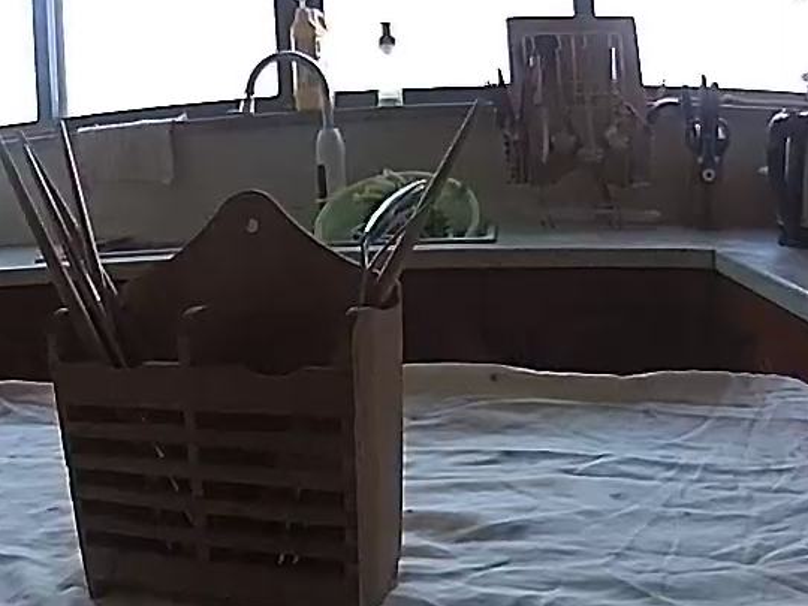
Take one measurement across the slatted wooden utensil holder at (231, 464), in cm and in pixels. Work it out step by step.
True span ≈ 18.8 cm
Edges: (226, 202), (226, 600)
Span in the image = 600 − 202 = 398 px
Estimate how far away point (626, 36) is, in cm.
169.3
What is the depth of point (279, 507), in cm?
39.0
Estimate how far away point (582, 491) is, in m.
0.528
